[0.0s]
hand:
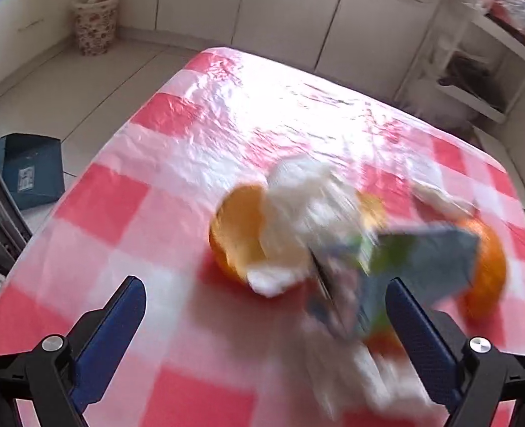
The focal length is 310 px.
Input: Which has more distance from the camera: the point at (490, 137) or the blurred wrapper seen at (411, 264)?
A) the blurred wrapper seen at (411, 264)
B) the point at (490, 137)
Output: B) the point at (490, 137)
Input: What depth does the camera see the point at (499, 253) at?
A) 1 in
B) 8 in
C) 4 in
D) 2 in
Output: B) 8 in
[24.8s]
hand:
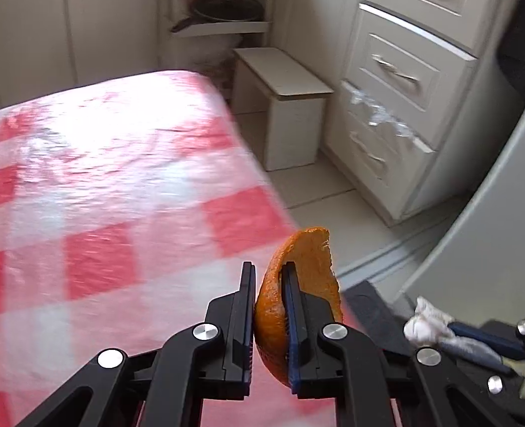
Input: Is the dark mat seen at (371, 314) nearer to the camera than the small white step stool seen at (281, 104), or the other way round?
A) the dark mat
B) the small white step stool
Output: A) the dark mat
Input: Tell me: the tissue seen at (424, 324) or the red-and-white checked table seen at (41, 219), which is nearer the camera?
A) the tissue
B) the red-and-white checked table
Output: A) the tissue
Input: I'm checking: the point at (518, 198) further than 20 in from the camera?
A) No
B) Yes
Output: A) No
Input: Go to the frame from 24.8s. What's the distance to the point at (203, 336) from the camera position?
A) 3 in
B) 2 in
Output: A) 3 in
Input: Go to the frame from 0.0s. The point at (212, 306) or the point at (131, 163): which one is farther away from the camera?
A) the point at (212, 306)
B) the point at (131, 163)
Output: B) the point at (131, 163)
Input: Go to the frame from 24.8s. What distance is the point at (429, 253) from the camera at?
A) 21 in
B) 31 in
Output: B) 31 in
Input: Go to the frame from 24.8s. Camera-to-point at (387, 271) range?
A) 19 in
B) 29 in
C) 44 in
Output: B) 29 in
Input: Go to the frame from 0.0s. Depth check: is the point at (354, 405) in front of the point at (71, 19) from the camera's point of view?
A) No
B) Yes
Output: B) Yes
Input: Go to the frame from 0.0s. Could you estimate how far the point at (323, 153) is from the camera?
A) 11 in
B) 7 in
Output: A) 11 in
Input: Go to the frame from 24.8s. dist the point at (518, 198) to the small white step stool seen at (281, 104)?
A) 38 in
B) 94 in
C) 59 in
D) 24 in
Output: D) 24 in
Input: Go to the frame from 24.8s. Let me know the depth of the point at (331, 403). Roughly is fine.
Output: 6 in
